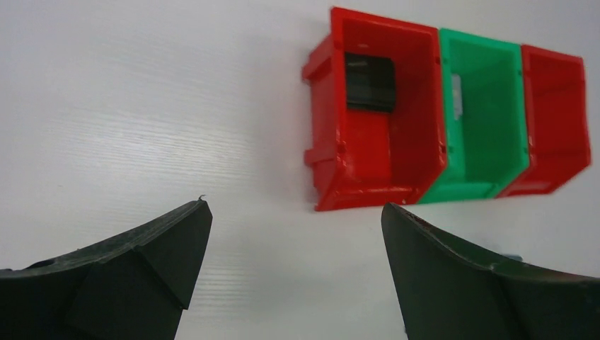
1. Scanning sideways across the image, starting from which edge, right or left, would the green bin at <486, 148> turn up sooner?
right
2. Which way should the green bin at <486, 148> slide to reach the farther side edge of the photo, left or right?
left
